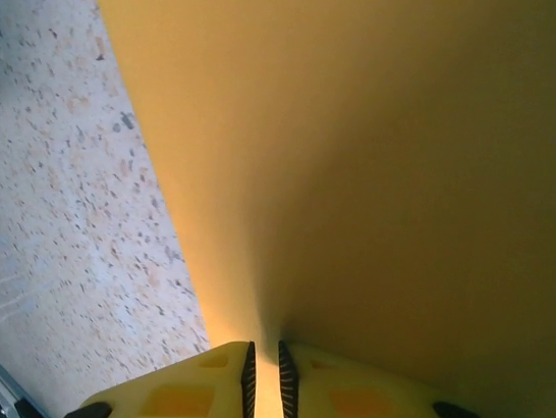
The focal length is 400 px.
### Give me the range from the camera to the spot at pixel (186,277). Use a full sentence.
Seen from the camera, the spot at pixel (186,277) lies at a depth of 10.8cm.

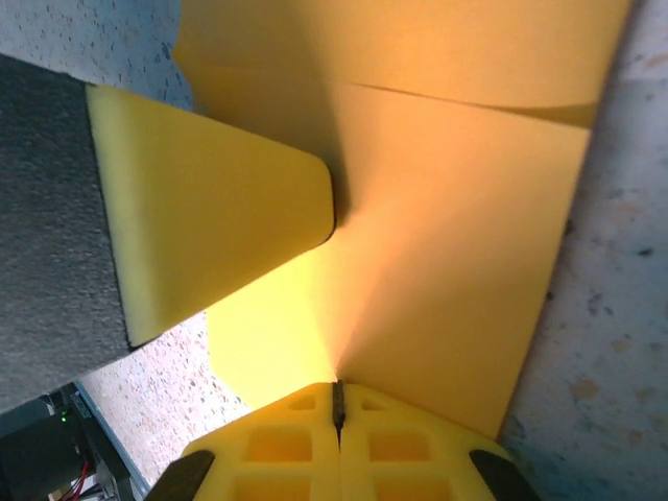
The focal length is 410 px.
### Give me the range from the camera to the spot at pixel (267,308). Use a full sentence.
Seen from the camera, the spot at pixel (267,308) lies at a depth of 10.6cm.

